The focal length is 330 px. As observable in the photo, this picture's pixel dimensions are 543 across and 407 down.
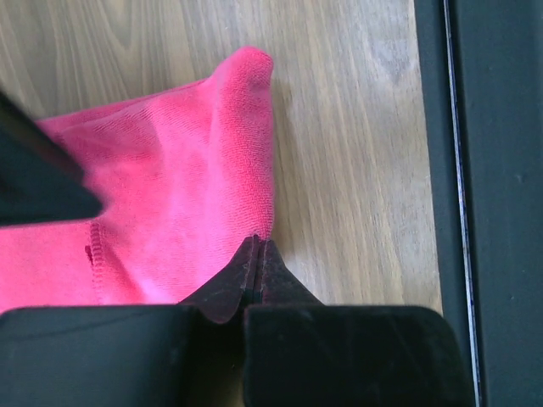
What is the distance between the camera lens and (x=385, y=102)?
0.204 metres

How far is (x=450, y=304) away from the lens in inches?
8.41

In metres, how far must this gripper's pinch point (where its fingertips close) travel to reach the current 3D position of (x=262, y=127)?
0.066

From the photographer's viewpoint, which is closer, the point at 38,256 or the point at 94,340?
the point at 94,340

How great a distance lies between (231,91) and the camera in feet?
0.567

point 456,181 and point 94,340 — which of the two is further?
point 456,181

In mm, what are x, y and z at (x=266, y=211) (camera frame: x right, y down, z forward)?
(-3, 2, 164)

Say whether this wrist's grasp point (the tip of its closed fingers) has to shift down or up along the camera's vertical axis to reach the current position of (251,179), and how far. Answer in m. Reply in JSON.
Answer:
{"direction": "up", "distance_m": 0.031}

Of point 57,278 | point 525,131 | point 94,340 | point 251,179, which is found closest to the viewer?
point 94,340

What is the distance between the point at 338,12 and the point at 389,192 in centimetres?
11.5

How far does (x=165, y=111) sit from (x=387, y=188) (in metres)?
0.145

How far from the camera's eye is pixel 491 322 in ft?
0.689

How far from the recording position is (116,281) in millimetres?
222

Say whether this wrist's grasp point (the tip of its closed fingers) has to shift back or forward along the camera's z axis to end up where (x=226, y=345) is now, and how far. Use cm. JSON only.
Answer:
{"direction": "back", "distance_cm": 10.0}

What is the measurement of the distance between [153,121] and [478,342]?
0.826 feet

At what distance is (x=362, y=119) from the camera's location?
0.680 ft

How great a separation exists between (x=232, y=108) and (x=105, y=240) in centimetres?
13.2

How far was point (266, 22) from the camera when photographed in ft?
0.683

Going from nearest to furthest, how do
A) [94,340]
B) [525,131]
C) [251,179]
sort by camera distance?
1. [94,340]
2. [251,179]
3. [525,131]

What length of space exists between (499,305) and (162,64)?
0.884 feet

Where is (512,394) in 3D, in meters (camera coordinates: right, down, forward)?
(0.155, 0.122, 0.214)

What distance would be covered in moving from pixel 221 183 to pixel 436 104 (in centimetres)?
13.8

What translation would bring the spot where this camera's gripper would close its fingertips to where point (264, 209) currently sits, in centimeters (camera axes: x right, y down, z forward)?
(0.1, -1.6, 1.5)

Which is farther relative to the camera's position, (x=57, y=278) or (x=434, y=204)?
(x=57, y=278)

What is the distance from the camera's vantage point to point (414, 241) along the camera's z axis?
8.36 inches

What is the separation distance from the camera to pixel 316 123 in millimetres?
212

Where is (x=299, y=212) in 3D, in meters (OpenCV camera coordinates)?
(0.017, 0.003, 0.221)
